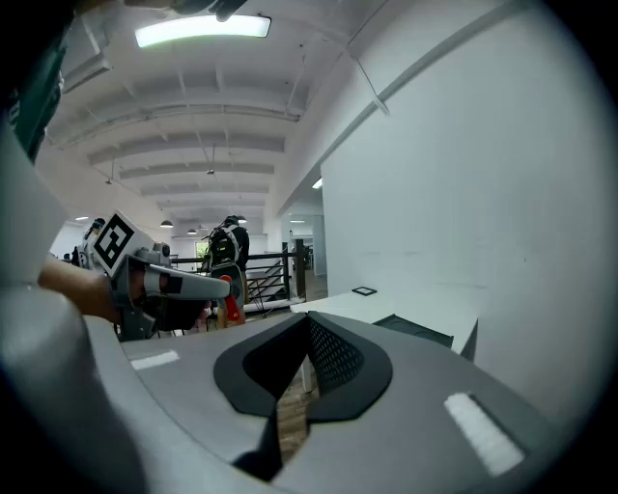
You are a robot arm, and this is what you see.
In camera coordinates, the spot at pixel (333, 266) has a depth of 1.48m.
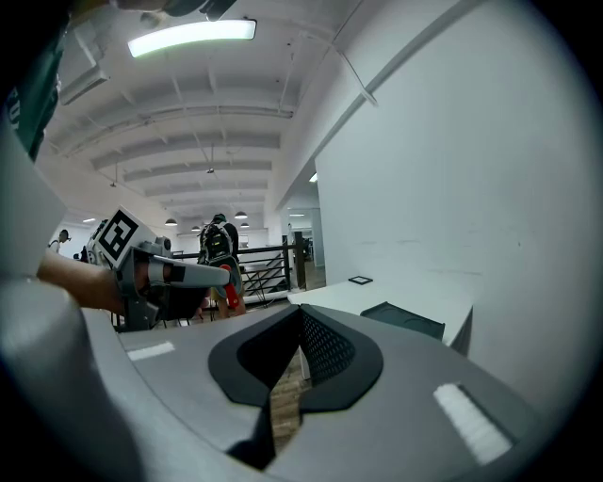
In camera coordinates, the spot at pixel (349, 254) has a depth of 1.19m.
